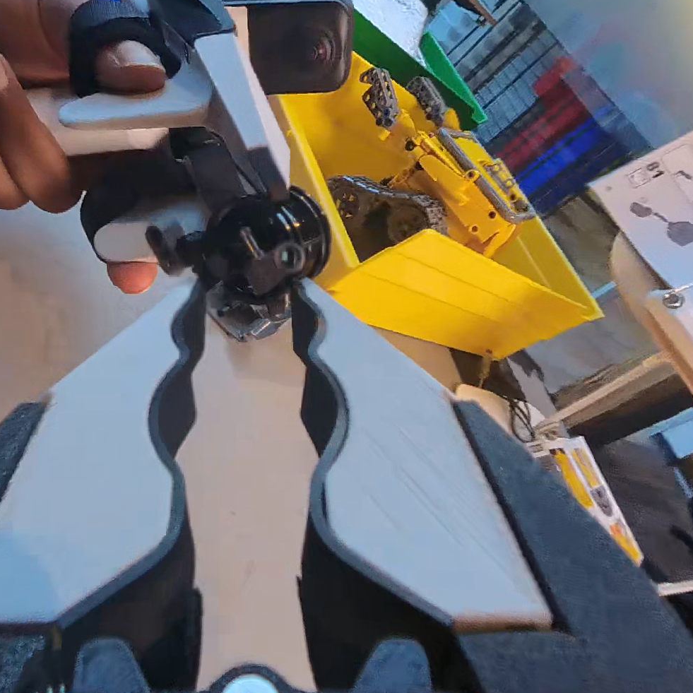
<question>In terms of depth, which comes first from the camera: the point at (x=438, y=618) or the point at (x=153, y=73)?</question>
<answer>the point at (x=438, y=618)</answer>
<question>What depth does the camera see the point at (x=388, y=487) at?</question>
<answer>Around 8.1 centimetres.</answer>
<question>Estimate depth: the point at (x=138, y=416).</question>
<answer>It's about 8.6 centimetres away.</answer>
<question>Does the gap between the lens and the point at (x=70, y=124) exceed 40 centimetres?</question>
<answer>No</answer>
<question>Order the point at (x=535, y=150) and the point at (x=427, y=174) by distance to the camera: which is closest?</question>
<answer>The point at (x=427, y=174) is closer.</answer>
